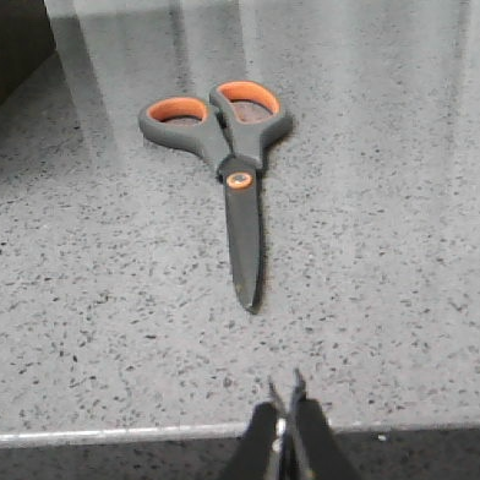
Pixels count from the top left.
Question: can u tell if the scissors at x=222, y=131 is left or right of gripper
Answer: Left

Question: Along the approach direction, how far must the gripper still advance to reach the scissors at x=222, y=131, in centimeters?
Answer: Approx. 21.2cm

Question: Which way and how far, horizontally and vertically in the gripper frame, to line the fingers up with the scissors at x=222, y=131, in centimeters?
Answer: 3.0cm to the left; 3.5cm up

